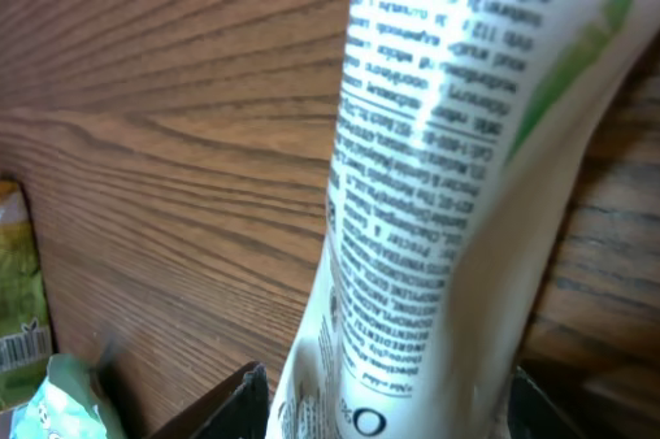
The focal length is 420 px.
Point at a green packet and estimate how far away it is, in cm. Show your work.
Pixel: (14, 350)
Opposite edges: (13, 182), (13, 407)
Span in the image = 407 - 182 = 225 px
Physical span: about 13.2 cm
Depth = focal length * physical span / span in the image = 420 * 13.2 / 225 = 24.6 cm
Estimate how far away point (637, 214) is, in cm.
8.0
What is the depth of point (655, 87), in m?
0.075
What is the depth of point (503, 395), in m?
0.100
